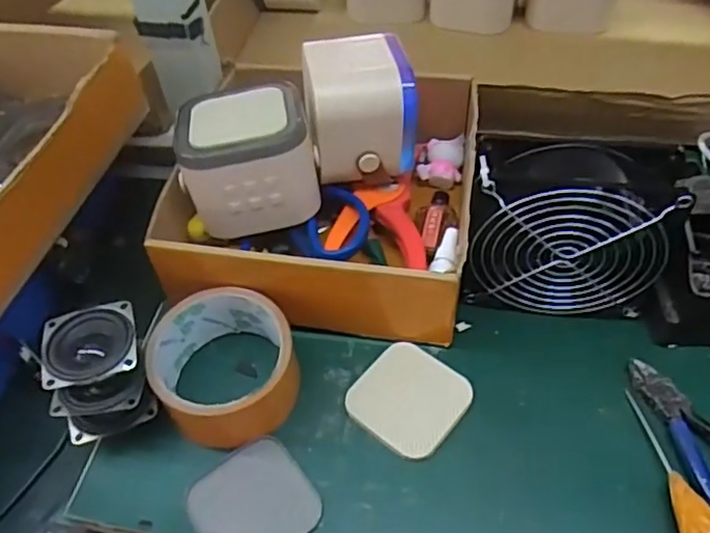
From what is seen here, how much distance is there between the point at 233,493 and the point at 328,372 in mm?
94

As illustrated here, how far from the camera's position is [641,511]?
34.7 cm

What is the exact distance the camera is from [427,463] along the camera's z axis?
0.373 m

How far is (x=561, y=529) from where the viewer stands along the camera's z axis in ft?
1.137

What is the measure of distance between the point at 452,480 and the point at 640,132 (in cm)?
31.5

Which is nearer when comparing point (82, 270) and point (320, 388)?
point (320, 388)

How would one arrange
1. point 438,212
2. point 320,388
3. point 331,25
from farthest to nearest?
1. point 331,25
2. point 438,212
3. point 320,388

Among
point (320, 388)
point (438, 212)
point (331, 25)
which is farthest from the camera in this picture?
point (331, 25)

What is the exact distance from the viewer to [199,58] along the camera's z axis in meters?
0.464

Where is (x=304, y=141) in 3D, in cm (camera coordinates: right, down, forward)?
(-3.4, -8.2, 41.3)

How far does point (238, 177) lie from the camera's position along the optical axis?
405 millimetres

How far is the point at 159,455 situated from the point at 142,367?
0.220ft

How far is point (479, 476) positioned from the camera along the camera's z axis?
368 mm

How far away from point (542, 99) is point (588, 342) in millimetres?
210

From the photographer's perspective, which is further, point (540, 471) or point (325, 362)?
point (325, 362)

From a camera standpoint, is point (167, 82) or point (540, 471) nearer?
point (540, 471)

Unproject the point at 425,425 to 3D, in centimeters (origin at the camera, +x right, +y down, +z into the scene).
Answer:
(4.3, 9.7, 38.3)

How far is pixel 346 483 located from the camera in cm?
36.7

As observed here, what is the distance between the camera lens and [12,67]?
1.637 feet

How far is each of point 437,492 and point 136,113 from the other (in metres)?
0.358

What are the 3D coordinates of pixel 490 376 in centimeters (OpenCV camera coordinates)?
(8.8, 7.1, 40.6)

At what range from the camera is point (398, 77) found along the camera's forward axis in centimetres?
41.4
